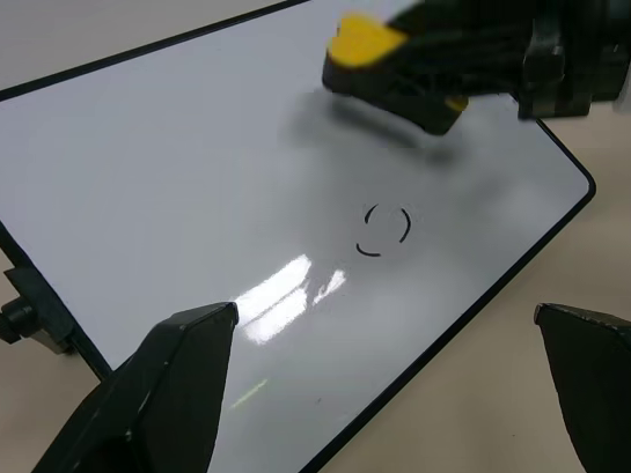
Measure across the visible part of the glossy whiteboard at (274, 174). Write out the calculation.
Actual span: about 19.1 cm
Edges: (177, 44), (415, 360)
Span in pixels = sqrt((415 - 177)^2 + (360 - 44)^2) = 396 px
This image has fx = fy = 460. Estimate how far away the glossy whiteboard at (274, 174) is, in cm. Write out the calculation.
Depth = focal length * actual span / span in pixels = 460 * 19.1 / 396 = 22.2 cm
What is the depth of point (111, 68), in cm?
20.8
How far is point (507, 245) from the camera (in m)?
0.249
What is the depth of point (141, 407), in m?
0.061
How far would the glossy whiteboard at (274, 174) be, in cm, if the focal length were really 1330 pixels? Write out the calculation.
Depth = focal length * actual span / span in pixels = 1330 * 19.1 / 396 = 64.1 cm
